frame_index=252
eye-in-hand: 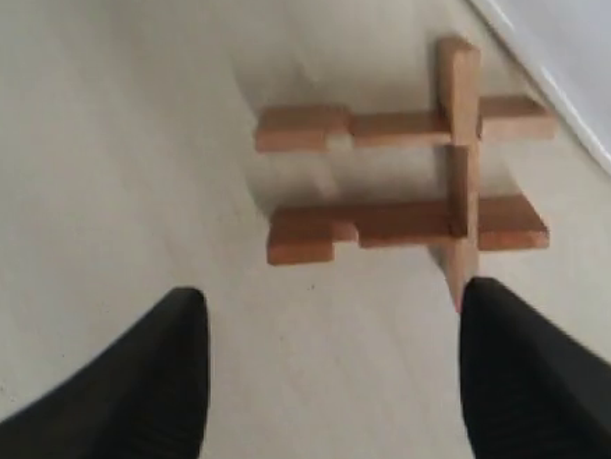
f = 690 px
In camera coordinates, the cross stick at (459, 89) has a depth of 16.5 centimetres.
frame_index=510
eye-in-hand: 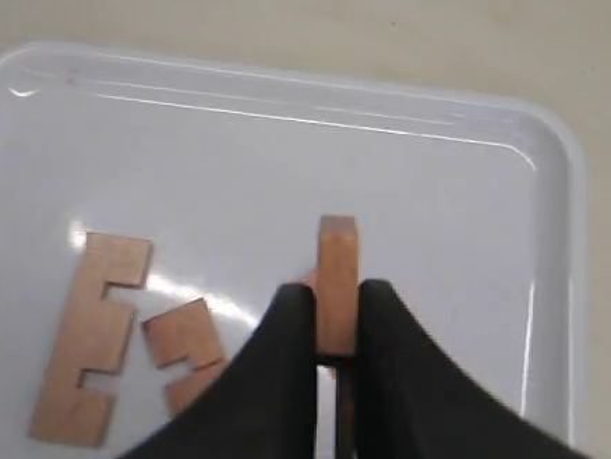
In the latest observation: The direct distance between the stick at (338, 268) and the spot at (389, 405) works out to 3.8 centimetres.
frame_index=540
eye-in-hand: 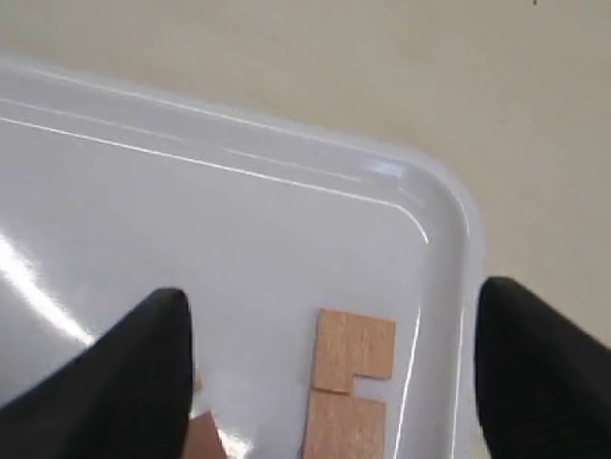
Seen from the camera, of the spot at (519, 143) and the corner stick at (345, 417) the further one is the spot at (519, 143).
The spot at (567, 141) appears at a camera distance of 26.7 centimetres.
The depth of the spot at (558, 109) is 27.0 centimetres.
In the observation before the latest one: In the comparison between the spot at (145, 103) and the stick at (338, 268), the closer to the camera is the stick at (338, 268).
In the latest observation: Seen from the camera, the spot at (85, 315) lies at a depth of 22.0 centimetres.
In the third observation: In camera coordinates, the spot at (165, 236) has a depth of 23.1 centimetres.
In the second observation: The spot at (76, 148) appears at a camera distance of 29.1 centimetres.
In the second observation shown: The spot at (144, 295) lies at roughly 27.3 centimetres from the camera.
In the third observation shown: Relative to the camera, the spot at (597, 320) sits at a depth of 25.1 centimetres.
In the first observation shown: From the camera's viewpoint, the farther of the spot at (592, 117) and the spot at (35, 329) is the spot at (35, 329).
